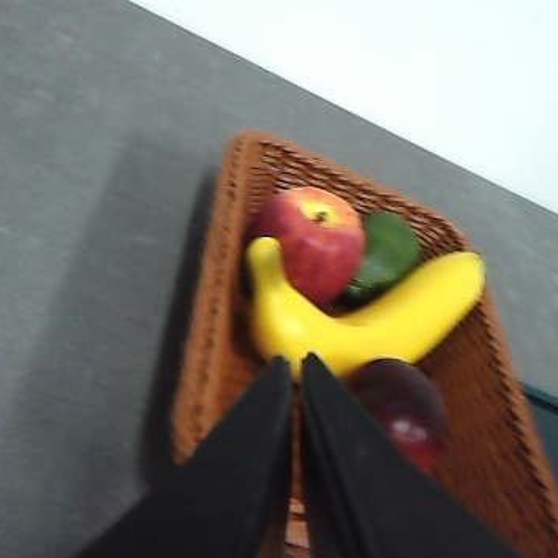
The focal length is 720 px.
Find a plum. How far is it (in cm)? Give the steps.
Pixel: (403, 410)
Opposite edges: (371, 364), (442, 447)
Size in pixels = √((442 − 371)² + (447 − 364)²) = 109 px
Real size ≈ 5.0 cm
Distance = focal length × real size ÷ size in pixels = 720 × 5.0 ÷ 109 = 33.0 cm
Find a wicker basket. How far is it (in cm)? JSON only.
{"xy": [207, 345], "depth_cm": 30.9}
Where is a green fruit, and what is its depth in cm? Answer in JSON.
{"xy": [388, 253], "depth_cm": 46.0}
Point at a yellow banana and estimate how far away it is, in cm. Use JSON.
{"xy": [367, 321], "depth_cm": 39.9}
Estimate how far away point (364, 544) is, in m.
0.071
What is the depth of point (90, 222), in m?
0.435
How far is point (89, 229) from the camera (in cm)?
42.9
